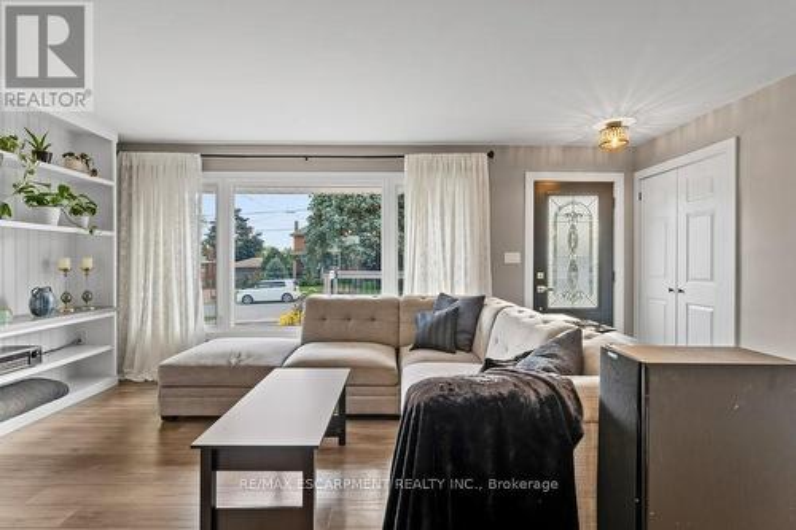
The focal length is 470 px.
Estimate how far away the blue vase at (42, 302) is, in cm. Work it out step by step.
Edge pixels: (42, 286), (42, 317)
Real size: about 24.2 cm
Apparent size = 317 - 286 = 31 px
Distance from the camera = focal length * real size / apparent size = 470 * 24.2 / 31 = 366.9 cm
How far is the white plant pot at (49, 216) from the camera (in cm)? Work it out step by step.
Edge pixels: (33, 210), (61, 210)
Real size: about 21.9 cm
Apparent size = 61 - 33 = 28 px
Distance from the camera = focal length * real size / apparent size = 470 * 21.9 / 28 = 367.6 cm
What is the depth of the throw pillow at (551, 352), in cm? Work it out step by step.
Edge pixels: (515, 365), (583, 365)
Real size: about 28.6 cm
Apparent size = 583 - 515 = 68 px
Distance from the camera = focal length * real size / apparent size = 470 * 28.6 / 68 = 197.7 cm
